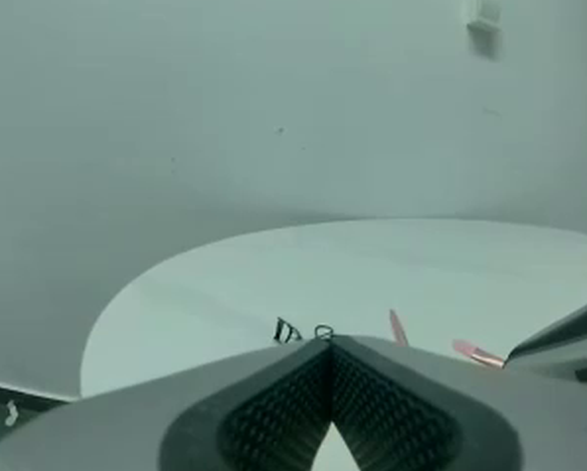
Point (335, 280) and point (479, 156): which one is nearer to the camera?
point (335, 280)
Could you figure out which of point (389, 312) and point (522, 190) is farther away?
point (522, 190)
Is point (408, 6) less than 10 inches out from the lens? Write 1 for yes and 0 for no.
0
I want to know how far point (566, 97) is from the camera.
approx. 27.2 inches
the depth at point (188, 46)?
approx. 21.9 inches
